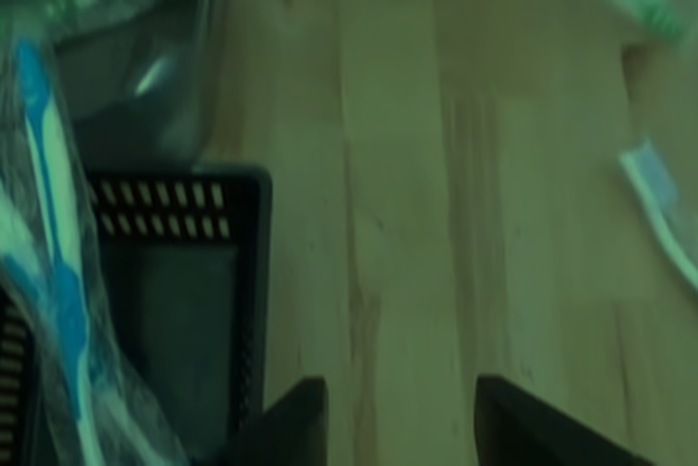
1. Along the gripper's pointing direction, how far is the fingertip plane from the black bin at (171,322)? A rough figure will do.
147 mm
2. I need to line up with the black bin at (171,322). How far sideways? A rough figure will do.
82 mm to the left
